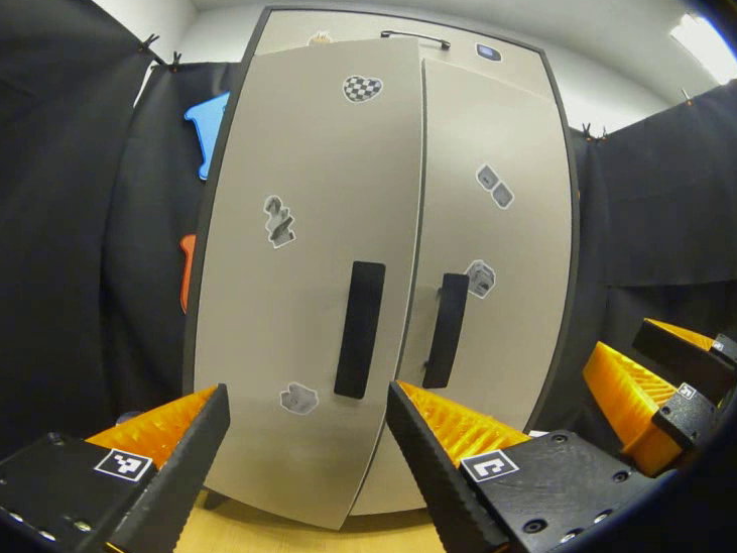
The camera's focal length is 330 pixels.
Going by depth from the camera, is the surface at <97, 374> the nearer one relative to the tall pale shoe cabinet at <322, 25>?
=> no
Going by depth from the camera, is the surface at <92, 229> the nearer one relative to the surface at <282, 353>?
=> no
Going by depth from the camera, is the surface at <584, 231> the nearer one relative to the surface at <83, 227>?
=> no
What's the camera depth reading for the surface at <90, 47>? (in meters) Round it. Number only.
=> 0.36
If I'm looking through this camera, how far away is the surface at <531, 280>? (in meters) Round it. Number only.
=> 0.36
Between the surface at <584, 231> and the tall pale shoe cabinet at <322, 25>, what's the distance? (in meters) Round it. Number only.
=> 1.01
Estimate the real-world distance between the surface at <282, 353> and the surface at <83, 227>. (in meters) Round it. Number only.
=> 0.70
